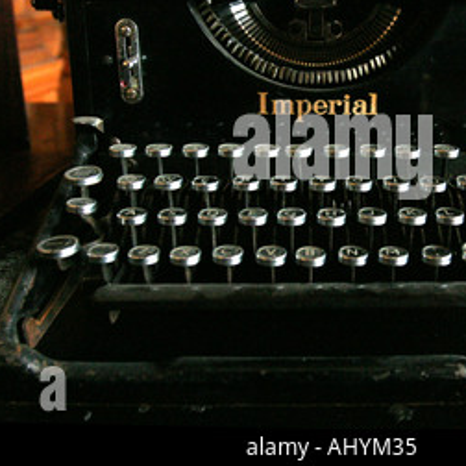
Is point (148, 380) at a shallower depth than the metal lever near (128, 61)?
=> yep
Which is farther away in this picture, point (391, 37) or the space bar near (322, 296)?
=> My answer is point (391, 37).
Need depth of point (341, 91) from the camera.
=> Its depth is about 48.4 cm.
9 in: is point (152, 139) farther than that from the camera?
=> yep
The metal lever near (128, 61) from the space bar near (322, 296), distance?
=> Around 16.8 cm, point to point.
